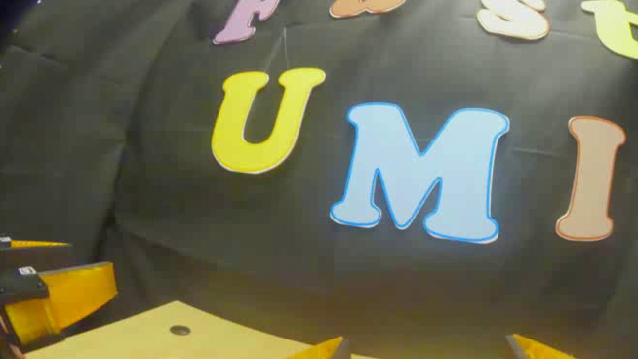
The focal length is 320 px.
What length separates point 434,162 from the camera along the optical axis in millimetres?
535

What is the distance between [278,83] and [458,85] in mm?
382

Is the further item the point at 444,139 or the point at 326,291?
the point at 326,291

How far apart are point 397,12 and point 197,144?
0.56 metres

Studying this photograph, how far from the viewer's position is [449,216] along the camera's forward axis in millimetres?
513

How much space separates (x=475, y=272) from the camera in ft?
1.62

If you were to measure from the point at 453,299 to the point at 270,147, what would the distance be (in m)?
0.50

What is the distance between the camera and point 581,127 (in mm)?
417

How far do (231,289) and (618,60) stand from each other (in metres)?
1.05

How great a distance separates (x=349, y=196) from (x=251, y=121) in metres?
0.30

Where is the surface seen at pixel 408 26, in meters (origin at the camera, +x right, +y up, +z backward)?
(0.163, 0.387, -0.595)

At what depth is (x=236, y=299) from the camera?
66.0cm

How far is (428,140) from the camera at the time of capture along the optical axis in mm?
546

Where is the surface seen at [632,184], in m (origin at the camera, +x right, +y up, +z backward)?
(0.582, 0.007, -0.368)

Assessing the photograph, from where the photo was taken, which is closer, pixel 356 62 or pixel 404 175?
pixel 404 175

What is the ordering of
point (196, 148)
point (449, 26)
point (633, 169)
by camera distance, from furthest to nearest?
point (196, 148), point (449, 26), point (633, 169)

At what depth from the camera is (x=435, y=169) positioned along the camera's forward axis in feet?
1.75

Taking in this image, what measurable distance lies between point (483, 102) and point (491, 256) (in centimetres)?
33.3

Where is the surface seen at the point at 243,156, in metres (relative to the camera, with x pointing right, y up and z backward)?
(-0.167, 0.057, -0.665)

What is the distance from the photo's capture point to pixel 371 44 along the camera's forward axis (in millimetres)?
615

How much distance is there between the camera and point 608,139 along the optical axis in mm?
392

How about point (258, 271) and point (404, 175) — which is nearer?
point (404, 175)

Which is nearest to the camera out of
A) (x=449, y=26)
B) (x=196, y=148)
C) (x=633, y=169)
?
(x=633, y=169)
